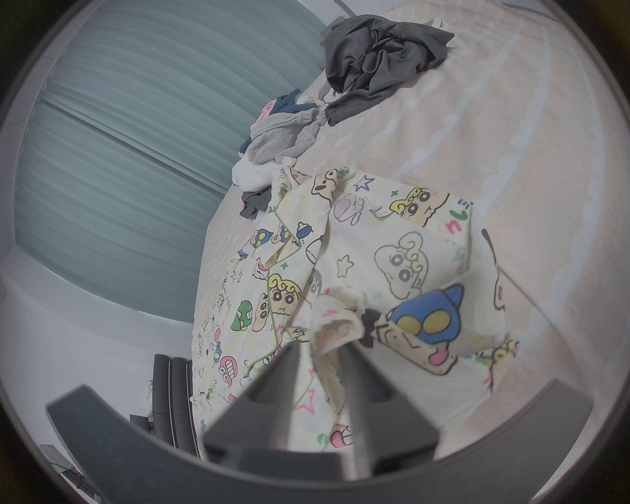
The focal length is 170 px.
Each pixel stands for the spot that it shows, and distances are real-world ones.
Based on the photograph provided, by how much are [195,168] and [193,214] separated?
377 millimetres

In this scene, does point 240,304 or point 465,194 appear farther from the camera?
point 240,304

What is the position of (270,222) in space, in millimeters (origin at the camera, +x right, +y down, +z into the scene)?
(-73, -49, 277)

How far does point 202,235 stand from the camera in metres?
1.35

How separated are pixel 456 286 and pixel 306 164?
312 mm

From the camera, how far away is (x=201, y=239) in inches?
53.56

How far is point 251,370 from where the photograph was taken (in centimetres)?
18.0

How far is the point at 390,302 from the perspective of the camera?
0.358ft

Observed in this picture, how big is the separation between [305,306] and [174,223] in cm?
156.1

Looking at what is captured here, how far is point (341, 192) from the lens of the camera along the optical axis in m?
0.19

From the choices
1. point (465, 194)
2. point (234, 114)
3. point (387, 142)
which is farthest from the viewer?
point (234, 114)

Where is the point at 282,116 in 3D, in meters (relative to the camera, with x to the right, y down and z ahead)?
(-0.075, -0.318, 0.328)

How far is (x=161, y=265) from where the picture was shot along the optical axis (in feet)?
4.17

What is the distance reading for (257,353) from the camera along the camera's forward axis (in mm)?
183

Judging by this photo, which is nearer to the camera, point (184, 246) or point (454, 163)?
point (454, 163)

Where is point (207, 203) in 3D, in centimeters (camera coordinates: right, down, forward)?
(-87.8, -39.6, 121.7)

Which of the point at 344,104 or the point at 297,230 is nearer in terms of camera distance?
the point at 297,230

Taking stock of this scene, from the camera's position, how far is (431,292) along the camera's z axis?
0.07m

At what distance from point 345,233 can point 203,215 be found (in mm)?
1489

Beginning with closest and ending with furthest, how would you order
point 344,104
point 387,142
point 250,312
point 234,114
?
point 387,142 → point 250,312 → point 344,104 → point 234,114

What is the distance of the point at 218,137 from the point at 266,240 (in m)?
1.25

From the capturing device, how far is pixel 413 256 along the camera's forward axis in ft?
0.35

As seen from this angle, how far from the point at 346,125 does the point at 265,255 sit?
27.1 cm
